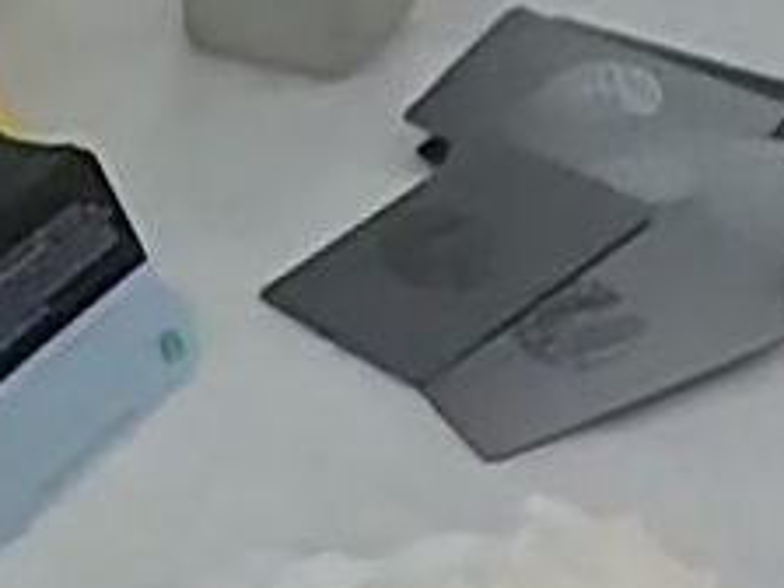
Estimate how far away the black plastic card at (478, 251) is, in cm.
51.3
